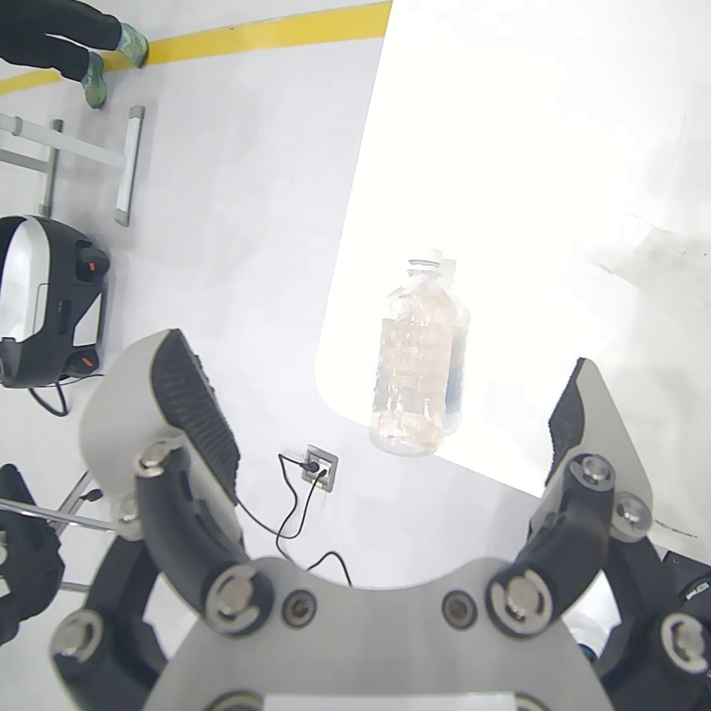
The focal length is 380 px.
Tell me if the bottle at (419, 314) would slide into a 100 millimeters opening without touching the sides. Yes.
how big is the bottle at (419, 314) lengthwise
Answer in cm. 18.6 centimeters.
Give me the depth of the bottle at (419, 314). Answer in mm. 345 millimeters.
